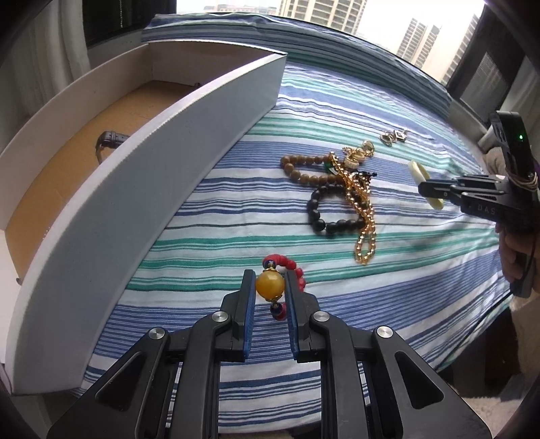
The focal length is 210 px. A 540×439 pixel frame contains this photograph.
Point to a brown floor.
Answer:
[78, 152]

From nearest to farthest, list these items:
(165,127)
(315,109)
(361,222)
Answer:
1. (165,127)
2. (361,222)
3. (315,109)

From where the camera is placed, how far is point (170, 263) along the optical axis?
0.171 meters

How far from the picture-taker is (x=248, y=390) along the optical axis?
13.0 centimetres

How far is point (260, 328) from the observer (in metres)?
0.158

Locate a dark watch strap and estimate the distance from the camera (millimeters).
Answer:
(110,138), 142 millimeters

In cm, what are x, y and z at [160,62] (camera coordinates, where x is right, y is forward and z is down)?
(-22.3, 29.1, -33.5)

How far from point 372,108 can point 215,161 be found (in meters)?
0.415

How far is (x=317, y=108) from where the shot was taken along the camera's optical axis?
33.9 cm

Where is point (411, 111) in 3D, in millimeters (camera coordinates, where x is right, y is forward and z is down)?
(464, 483, -363)

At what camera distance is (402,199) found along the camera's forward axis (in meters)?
0.264

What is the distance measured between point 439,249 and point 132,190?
373 mm

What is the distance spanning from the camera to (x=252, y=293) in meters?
0.098

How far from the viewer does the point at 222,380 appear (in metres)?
0.130

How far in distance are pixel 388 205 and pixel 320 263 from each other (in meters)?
0.142

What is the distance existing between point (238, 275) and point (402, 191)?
27.0cm

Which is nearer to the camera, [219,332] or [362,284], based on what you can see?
[219,332]

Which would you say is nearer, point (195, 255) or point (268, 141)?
point (195, 255)

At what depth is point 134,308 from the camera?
0.145m

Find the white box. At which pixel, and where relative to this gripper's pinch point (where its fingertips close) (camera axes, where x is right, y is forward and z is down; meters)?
(162,189), offset (-0.088, 0.026, -0.063)
